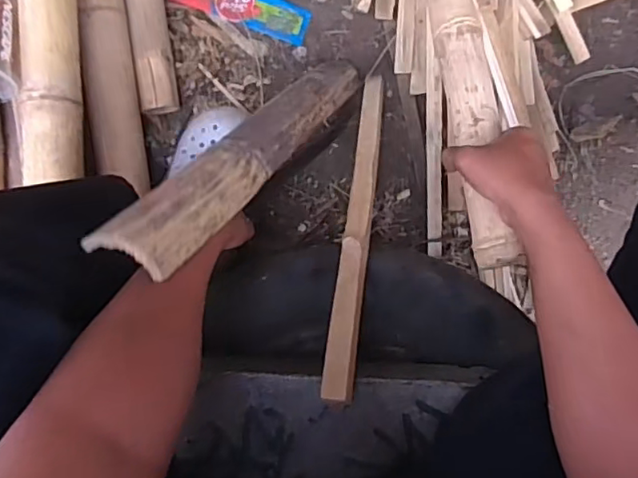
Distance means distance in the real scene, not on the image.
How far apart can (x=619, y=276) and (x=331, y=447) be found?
13.19 inches

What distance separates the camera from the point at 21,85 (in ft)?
2.230

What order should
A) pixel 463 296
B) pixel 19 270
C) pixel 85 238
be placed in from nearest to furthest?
pixel 19 270 < pixel 85 238 < pixel 463 296

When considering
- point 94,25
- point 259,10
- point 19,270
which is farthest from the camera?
point 259,10

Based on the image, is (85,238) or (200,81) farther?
(200,81)

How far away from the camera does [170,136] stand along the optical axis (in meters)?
0.862

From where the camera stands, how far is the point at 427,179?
2.705 ft

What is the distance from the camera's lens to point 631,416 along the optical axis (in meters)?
0.385

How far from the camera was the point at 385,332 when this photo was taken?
0.633 m

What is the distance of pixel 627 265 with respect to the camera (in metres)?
0.569

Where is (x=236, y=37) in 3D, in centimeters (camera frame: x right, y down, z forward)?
(-11.8, -28.9, 84.9)

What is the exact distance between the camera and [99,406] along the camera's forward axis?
0.334m

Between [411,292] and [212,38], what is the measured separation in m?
0.483

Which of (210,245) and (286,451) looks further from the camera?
(286,451)

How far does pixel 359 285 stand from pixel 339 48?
41.9 cm

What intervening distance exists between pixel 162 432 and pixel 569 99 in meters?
0.708

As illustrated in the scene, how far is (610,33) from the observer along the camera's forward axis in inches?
31.49

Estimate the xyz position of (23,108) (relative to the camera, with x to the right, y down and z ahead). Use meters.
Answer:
(-0.328, -0.146, 0.674)

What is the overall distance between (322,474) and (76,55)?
1.790 feet

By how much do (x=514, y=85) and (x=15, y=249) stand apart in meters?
0.619

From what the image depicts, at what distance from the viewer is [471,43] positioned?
1.903 ft

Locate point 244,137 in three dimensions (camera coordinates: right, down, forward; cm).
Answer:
(-7.4, -10.1, 59.0)

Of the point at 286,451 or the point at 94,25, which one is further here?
the point at 94,25
